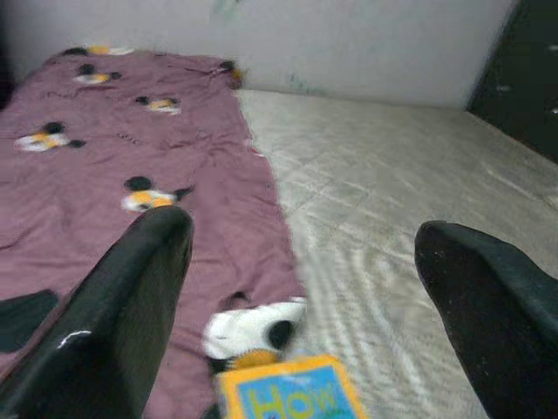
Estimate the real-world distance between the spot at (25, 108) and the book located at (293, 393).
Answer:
92.4 cm.
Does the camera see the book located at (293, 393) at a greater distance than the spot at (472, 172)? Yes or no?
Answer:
No.
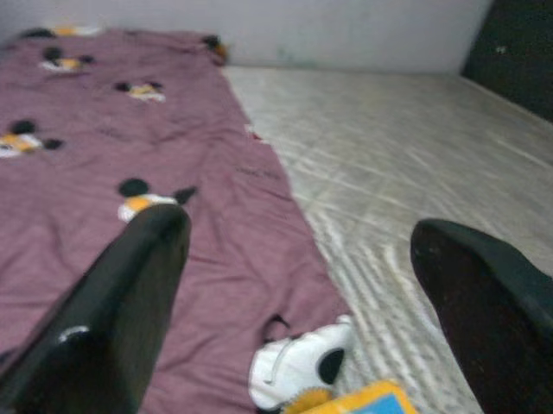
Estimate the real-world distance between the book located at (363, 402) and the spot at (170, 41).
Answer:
112.7 cm.
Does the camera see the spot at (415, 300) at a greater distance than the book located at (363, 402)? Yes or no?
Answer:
Yes.
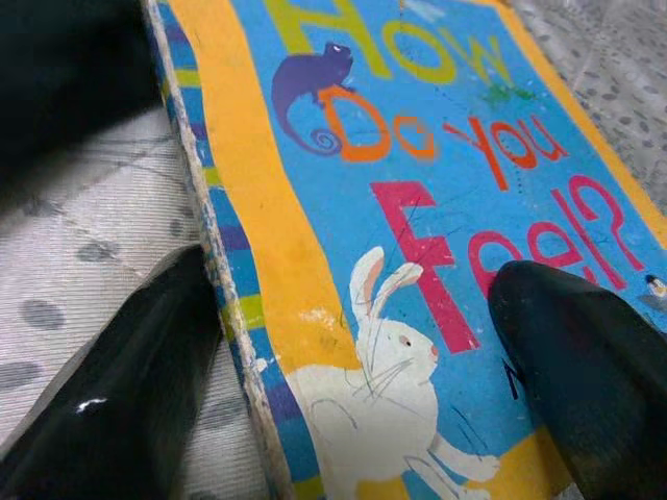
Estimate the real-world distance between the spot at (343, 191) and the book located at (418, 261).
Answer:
2.4 cm.
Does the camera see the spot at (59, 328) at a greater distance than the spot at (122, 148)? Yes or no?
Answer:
No.
